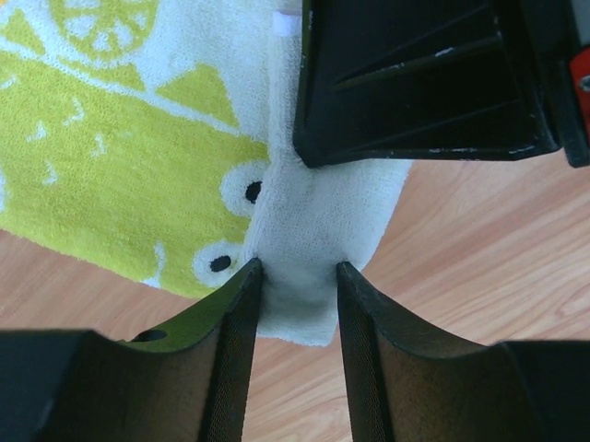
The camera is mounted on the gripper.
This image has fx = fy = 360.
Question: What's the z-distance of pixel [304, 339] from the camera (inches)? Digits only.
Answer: 6

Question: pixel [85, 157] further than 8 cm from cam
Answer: Yes

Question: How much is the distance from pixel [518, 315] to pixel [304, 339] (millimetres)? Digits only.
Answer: 95

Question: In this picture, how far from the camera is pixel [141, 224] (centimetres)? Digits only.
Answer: 14

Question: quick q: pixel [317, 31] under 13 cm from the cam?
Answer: Yes

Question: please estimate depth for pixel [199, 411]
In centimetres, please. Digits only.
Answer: 6

